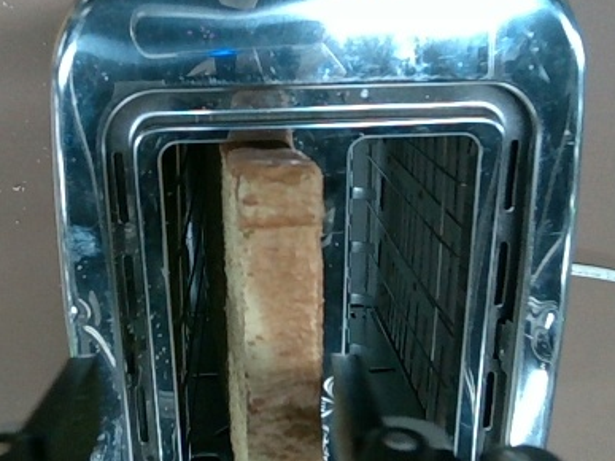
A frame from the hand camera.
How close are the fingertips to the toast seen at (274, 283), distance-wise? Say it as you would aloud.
Forty-nine millimetres.
